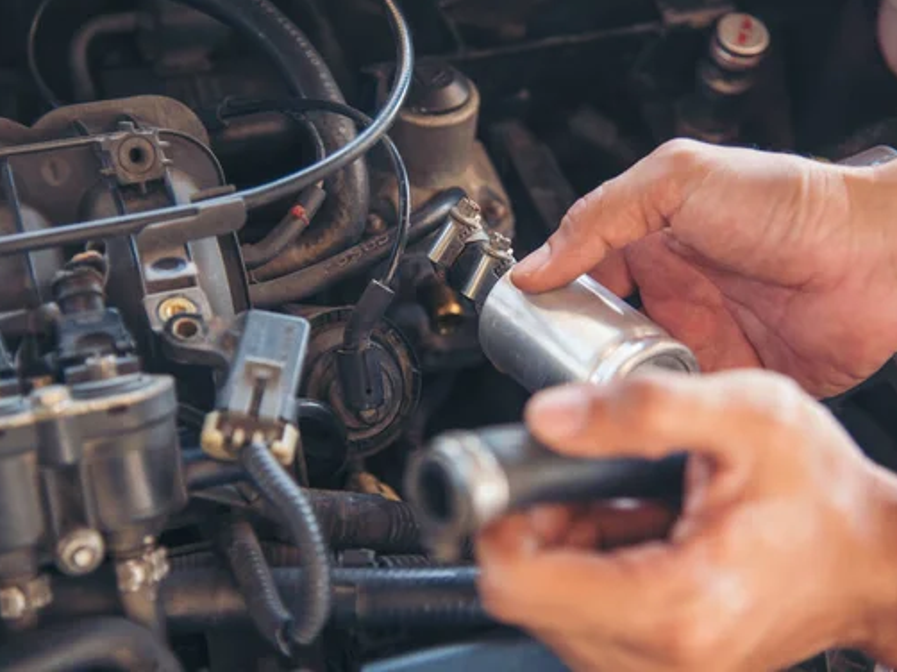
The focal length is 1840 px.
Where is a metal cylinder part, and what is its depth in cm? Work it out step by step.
Location: (572, 336)
Edge pixels: (479, 324), (692, 352)
Apparent span = sqrt((692 - 479)^2 + (352 - 324)^2) = 215 px
Physical span: about 9.6 cm
Depth = focal length * physical span / apparent span = 1840 * 9.6 / 215 = 82.2 cm
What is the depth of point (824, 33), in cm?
114.8
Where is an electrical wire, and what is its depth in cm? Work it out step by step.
Location: (363, 122)
Edge pixels: (263, 99), (410, 224)
Apparent span = sqrt((410 - 263)^2 + (224 - 99)^2) = 193 px
Physical span: about 9.9 cm
Depth = focal length * physical span / apparent span = 1840 * 9.9 / 193 = 94.4 cm
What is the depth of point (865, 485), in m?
0.740
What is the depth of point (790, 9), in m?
1.157
